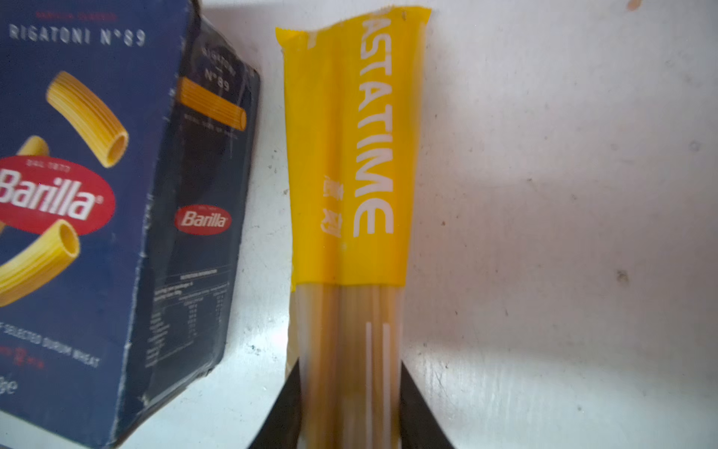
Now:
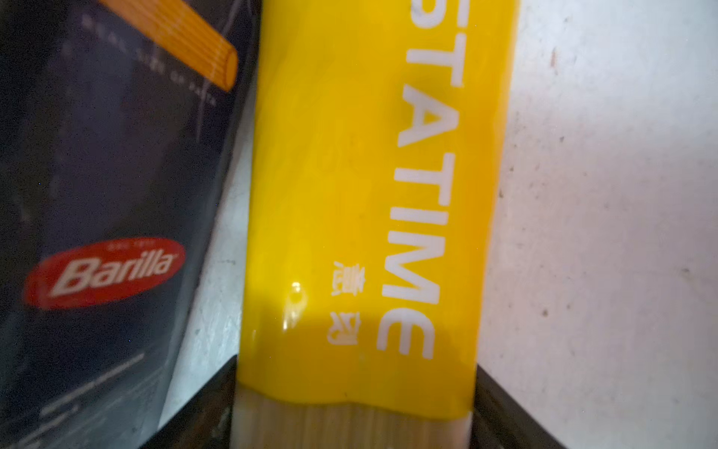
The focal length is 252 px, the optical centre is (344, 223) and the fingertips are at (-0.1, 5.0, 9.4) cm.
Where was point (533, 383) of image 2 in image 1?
[443, 269]
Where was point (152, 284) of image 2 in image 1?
[217, 231]
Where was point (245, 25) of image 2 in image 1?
[247, 97]
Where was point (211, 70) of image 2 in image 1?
[233, 123]
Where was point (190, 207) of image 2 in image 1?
[230, 193]
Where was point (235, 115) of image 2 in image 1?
[248, 143]
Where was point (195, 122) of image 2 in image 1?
[229, 148]
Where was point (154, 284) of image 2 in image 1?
[218, 232]
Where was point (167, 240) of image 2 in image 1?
[221, 209]
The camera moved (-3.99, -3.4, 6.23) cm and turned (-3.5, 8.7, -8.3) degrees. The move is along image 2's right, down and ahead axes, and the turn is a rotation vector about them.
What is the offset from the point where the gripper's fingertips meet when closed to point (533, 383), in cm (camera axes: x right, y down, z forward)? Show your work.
Same point in image 1: (443, 269)
Lens distortion: small
Corrected for the turn = (443, 269) rotated by (3.5, -8.7, 8.3) degrees = (394, 262)
Disparity in x = 394 − 533 = -139 px
Pixels from centre = 394 − 344 = 50 px
Depth = (focal length × move right − pixels from centre × move ahead) / disparity = (252 × (-3.99) − 50 × 6.23) / (-139) = (-1005.48 − 311.5) / (-139) = -1316.98 / (-139) = 9.5 cm
Right of the camera ≈ 7.2 cm
Down from the camera ≈ 5.7 cm
From the fingertips = (right, down, depth) − fingertips = (7.2, 5.7, 9.5) − (-0.1, 5.0, 9.4) = (7.3, 0.7, 0.1) cm
Between the fingers? no
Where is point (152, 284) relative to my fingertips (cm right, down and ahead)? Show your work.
Same point in image 1: (217, 231)
Lens distortion: small
Corrected for the turn = (217, 231) rotated by (3.5, -8.7, 8.3) degrees = (166, 192)
Disparity in y = 192 − 284 = -92 px
Pixels from centre = 192 − 223 = -31 px
Depth = (focal length × move down − pixels from centre × move ahead) / disparity = (252 × (-3.4) − (-31) × 6.23) / (-92) = (-856.8 − (-193.13)) / (-92) = -663.67 / (-92) = 7.2 cm
Right of the camera = (x − centre x) × depth / focal length = (152 − 344) × 7.2 / 252 = -5.5 cm
Down from the camera = (y − centre y) × depth / focal length = (284 − 223) × 7.2 / 252 = 1.7 cm
From the fingertips = (right, down, depth) − fingertips = (-5.5, 1.7, 7.2) − (-0.1, 5.0, 9.4) = (-5.4, -3.3, -2.2) cm
Between the fingers? no
